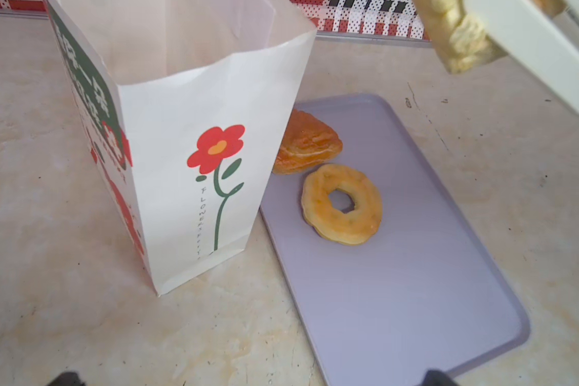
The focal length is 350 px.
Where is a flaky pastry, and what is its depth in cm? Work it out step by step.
Position in the image: (308, 141)
Edges: (302, 172), (320, 120)
Size in the image = sqrt((320 - 302)^2 + (172 - 120)^2) = 55 px
Physical size: about 7.0 cm
Distance = focal length * physical size / size in the image = 350 * 7.0 / 55 = 44.5 cm
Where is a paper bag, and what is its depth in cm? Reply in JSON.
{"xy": [192, 78], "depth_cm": 15.6}
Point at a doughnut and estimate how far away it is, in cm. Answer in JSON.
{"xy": [340, 204], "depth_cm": 45.2}
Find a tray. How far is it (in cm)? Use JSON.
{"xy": [417, 306], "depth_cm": 39.8}
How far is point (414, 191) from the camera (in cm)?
48.2
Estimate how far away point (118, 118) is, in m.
0.16
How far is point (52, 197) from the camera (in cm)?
39.6
